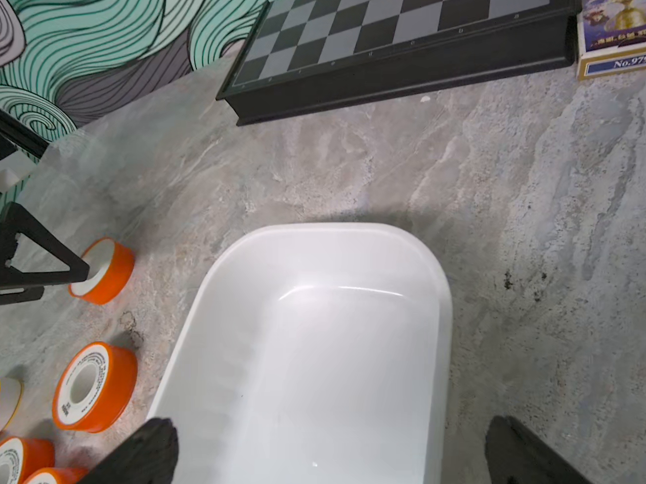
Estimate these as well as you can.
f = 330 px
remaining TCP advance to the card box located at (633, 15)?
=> 21.9cm
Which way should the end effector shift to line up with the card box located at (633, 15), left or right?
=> right
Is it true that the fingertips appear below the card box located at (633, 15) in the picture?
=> yes
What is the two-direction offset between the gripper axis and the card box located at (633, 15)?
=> right: 21.7cm, up: 11.9cm
